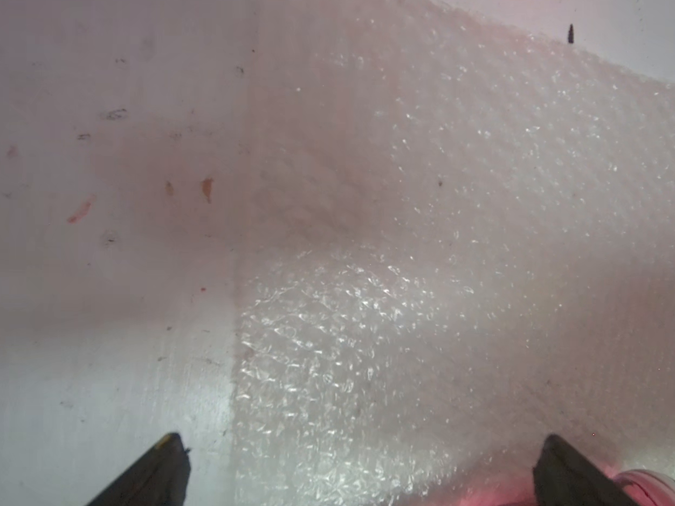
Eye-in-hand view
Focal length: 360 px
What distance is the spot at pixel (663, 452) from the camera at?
Approximately 24.5 cm.

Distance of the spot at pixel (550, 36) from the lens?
I'd say 16.7 cm.

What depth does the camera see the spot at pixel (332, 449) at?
The spot at pixel (332, 449) sits about 16.3 cm away.

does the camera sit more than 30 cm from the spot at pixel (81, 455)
No

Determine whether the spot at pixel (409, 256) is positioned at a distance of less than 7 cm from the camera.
No

